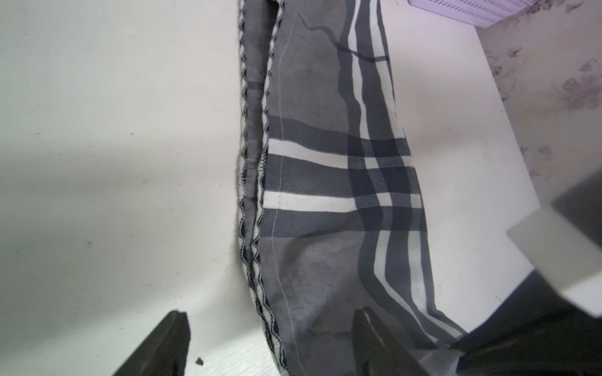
Input: Is the separation between the surface at 457,79 and the camera under 8 in? Answer yes or no.
Output: No.
Input: farther from camera: the fabric @ 330,142 or the surface at 267,274?
Output: That would be the fabric @ 330,142.
Input: quick q: the surface at 140,372 under 5.4 in from the cam? Answer yes or no.
Output: Yes.
Input: How far apart are the surface at 248,295 and the fabric @ 330,142 in real space, point to point?
Output: roughly 6.0 in
